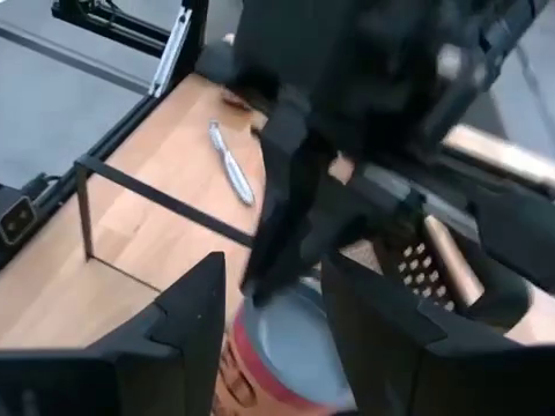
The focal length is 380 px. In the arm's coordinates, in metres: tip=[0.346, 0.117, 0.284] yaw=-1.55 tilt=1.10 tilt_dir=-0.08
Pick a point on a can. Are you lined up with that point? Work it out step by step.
Can: pixel (281, 379)
Spot straight below the gripper: (238, 353)
Offset right in the image ≈ 0.019 m
Offset up in the image ≈ -0.009 m
Image right, in the arm's axes = (cos(yaw), sin(yaw)) = (cos(-1.55), sin(-1.55)) = (0.021, -1.000)
Image up, in the arm's axes = (-sin(yaw), cos(yaw)) = (1.000, 0.021)
Move = offset right * image right + offset up * image up = 0.019 * (0.021, -1.000) + (-0.009) * (1.000, 0.021) = (-0.009, -0.019) m
New position = tip + move = (0.346, 0.117) + (-0.009, -0.019) = (0.337, 0.098) m
Length of the move = sqrt((-0.009)^2 + (-0.019)^2) = 0.021 m
Lined up (within 0.02 m)? 0.021 >= 0.02, so no
